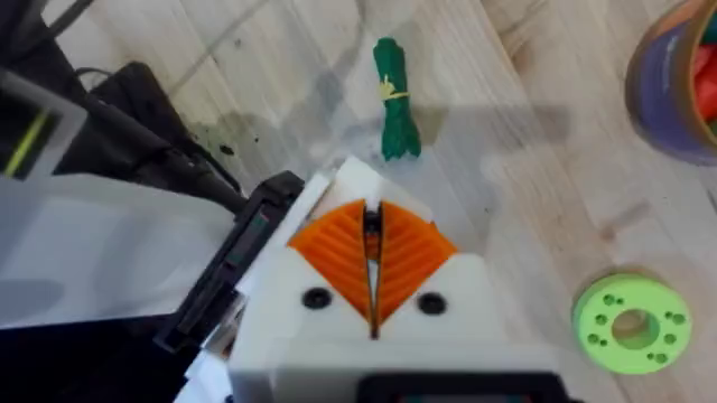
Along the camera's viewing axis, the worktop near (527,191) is 36.2 centimeters out.
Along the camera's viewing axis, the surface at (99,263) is 15.8 centimeters out.
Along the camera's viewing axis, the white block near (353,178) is 19.4 centimeters out.
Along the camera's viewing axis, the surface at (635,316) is 36.3 centimeters out.
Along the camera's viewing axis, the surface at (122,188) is 16.9 centimeters out.
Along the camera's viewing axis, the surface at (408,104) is 35.1 centimeters out.
